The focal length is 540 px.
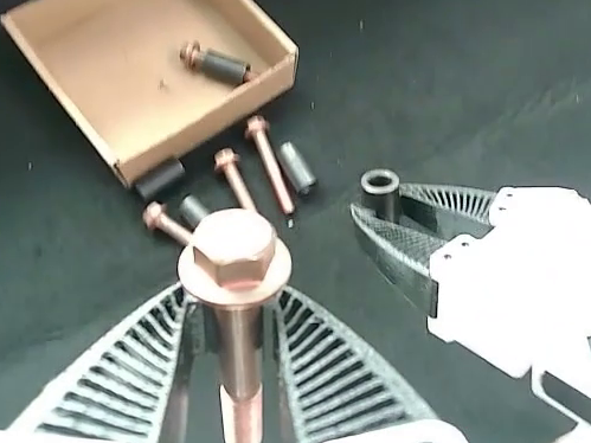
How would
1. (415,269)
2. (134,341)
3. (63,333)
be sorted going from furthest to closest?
(63,333), (415,269), (134,341)

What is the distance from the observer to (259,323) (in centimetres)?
11.6

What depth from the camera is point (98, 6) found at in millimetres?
408

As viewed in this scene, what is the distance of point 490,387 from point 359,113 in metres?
0.213

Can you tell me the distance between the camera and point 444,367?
0.351 m

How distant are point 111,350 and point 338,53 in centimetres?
37.8

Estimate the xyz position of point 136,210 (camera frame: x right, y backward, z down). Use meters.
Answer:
(-0.112, -0.376, -0.008)

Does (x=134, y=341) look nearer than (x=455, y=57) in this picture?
Yes

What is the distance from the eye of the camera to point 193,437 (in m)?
0.326

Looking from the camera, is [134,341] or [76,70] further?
[76,70]

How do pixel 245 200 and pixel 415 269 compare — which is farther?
pixel 245 200

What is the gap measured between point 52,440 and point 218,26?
394 millimetres

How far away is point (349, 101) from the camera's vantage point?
419 millimetres

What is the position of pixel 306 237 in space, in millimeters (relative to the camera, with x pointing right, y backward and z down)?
(7, -376, 11)

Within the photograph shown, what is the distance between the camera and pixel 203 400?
33.4cm

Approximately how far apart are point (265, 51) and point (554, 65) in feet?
0.785

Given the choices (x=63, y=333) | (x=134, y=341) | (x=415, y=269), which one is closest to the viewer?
(x=134, y=341)

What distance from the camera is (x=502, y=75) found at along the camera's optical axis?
437 mm

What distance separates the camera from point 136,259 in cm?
36.5

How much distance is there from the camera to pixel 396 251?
0.822 ft

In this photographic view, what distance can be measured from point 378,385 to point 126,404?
0.135ft

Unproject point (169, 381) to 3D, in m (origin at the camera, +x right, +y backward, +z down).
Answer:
(-0.022, -0.094, 0.028)

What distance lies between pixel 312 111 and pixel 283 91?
0.092ft
